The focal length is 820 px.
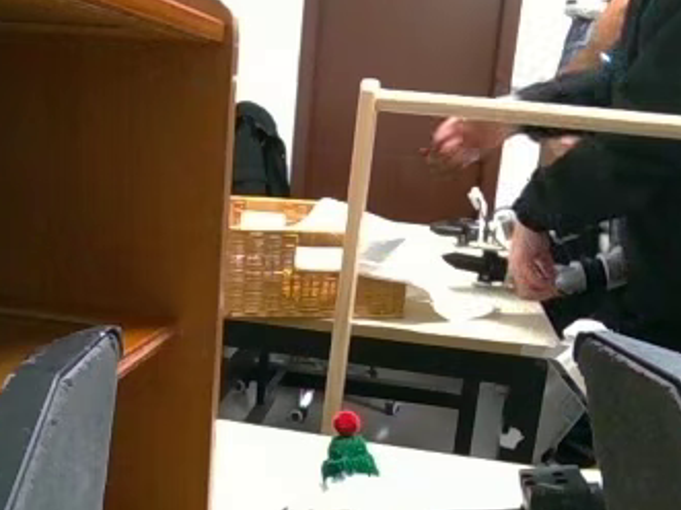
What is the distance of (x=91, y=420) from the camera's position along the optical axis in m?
0.10

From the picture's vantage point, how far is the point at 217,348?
1.285 feet

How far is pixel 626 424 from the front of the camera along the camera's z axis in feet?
0.32

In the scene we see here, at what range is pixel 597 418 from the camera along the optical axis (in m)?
0.11

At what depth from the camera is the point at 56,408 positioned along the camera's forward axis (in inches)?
3.18

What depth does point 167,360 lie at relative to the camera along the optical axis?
40.2cm

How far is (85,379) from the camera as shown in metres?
0.09

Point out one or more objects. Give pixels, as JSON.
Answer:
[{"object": "wicker basket", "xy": [287, 258]}]

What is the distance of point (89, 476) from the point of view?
9.2cm
